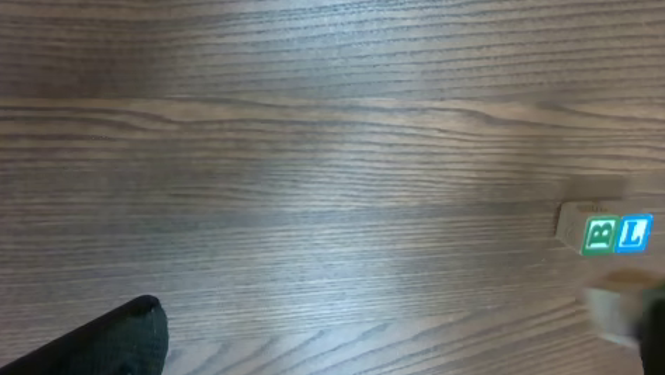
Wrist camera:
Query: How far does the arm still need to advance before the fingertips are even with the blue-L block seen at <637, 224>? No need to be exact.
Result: approx. 8 inches
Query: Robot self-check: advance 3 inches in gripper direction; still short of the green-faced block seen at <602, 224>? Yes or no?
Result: yes
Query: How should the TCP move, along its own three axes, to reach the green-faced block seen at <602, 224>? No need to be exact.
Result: 6 inches right / 4 inches down / 8 inches forward
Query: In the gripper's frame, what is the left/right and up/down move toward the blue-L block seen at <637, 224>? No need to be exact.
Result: 7 inches right / 5 inches down
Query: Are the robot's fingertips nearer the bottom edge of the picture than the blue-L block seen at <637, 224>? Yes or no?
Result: yes
